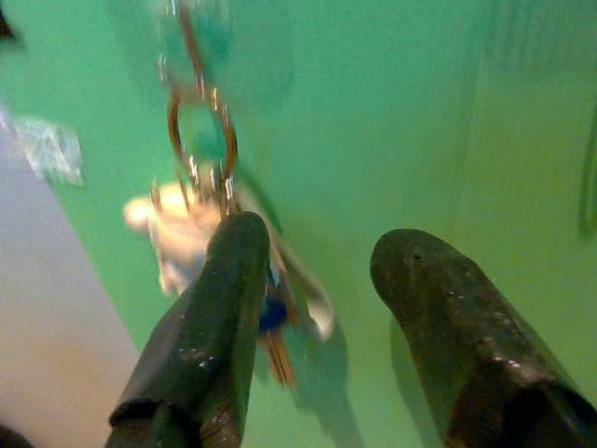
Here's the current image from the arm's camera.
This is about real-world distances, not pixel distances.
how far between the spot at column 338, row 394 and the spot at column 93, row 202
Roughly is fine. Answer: 13cm
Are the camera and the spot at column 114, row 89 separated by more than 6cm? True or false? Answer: true
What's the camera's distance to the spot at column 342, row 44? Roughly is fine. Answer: 9cm
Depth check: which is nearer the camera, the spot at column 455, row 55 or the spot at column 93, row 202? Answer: the spot at column 455, row 55
